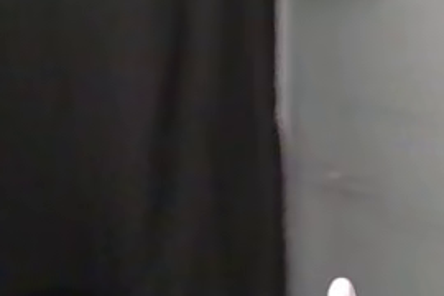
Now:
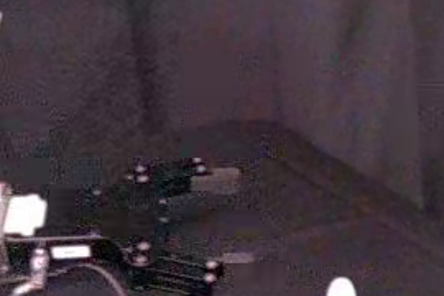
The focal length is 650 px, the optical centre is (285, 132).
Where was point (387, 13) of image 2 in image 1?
[189, 190]
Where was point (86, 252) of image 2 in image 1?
out of view
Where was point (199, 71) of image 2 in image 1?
[10, 250]
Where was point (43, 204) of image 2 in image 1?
out of view
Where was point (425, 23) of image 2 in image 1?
[223, 198]
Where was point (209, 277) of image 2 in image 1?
out of view
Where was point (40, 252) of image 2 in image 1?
out of view
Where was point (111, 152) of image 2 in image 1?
out of view
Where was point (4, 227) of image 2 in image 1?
out of view
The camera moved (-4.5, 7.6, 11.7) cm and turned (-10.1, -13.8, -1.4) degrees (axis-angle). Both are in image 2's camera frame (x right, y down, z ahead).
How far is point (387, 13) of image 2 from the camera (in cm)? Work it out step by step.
In image 1: (189, 190)
Lens distortion: small
Corrected for the turn = (189, 190) rotated by (10.1, 13.8, 1.4) degrees = (347, 74)
Shift in y = 74 - 13 = 61 px
Pixels from centre = 74 - 132 = -58 px
Depth = (focal length * move down - pixels from centre * move ahead) / shift = (650 * 7.6 - (-58) * 11.7) / 61 = (4940 - (-678.6)) / 61 = 5618.6 / 61 = 92.1 cm
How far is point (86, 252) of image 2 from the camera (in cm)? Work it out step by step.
In image 1: out of view, so can't triangulate
Estimated depth ~ 40.7 cm
